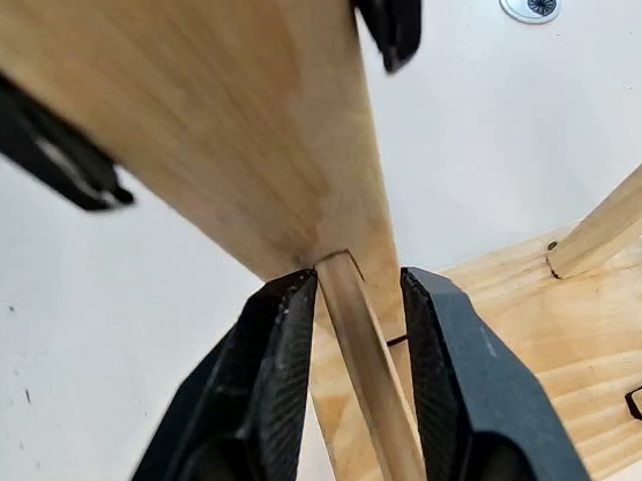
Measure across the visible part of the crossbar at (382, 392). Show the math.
Actual span ≈ 1.3 cm
Edges: (358, 401), (401, 386)
Apparent span = √((401 − 358)² + (401 − 386)²) = 46 px
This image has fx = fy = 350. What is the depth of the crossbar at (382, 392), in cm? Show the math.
Depth = focal length × actual span ÷ apparent span = 350 × 1.3 ÷ 46 = 9.9 cm
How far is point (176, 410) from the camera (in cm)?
6.0
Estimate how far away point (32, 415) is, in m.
0.225
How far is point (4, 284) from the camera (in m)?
0.257
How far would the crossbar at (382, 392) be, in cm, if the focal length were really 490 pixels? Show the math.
Depth = focal length × actual span ÷ apparent span = 490 × 1.3 ÷ 46 = 13.8 cm
